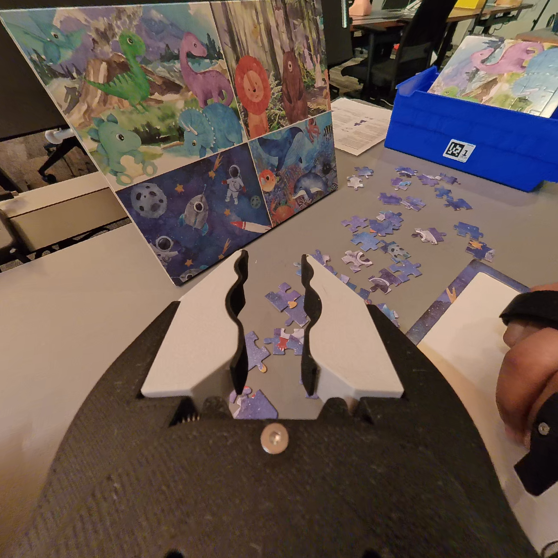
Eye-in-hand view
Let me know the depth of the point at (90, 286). 26.9 cm
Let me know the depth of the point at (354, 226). 34.0 cm
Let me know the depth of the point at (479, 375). 21.5 cm
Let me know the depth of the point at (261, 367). 21.6 cm
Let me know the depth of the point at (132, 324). 24.1 cm
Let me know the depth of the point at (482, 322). 24.8 cm
